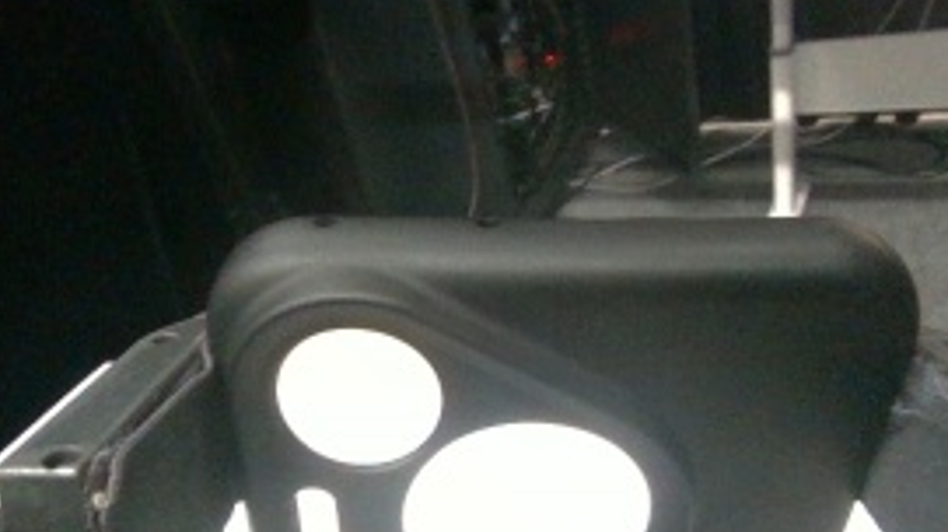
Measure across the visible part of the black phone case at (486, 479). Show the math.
Real span ~ 7.2 cm
Endpoints: (239, 479), (862, 479)
Span in the image = 862 - 239 = 623 px
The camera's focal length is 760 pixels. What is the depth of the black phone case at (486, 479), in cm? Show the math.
Distance from the camera = focal length * real span / span in the image = 760 * 7.2 / 623 = 8.8 cm
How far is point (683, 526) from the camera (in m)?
0.089
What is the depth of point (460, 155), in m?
1.577
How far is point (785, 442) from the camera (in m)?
0.085
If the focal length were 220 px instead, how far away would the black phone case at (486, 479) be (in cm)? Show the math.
Distance from the camera = focal length * real span / span in the image = 220 * 7.2 / 623 = 2.5 cm
